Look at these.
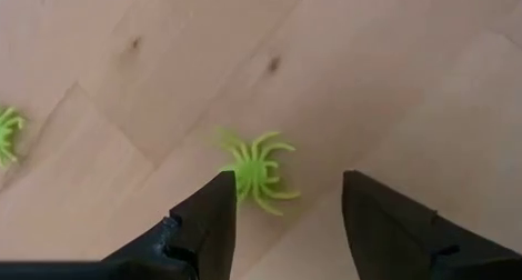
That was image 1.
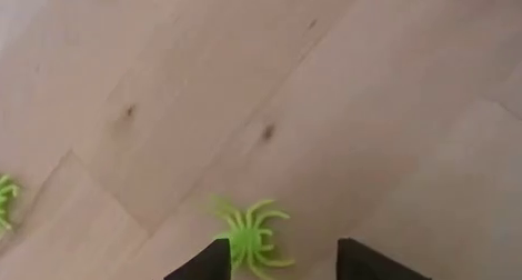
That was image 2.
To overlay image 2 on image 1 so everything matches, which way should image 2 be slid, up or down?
up
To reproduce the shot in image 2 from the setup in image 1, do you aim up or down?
up
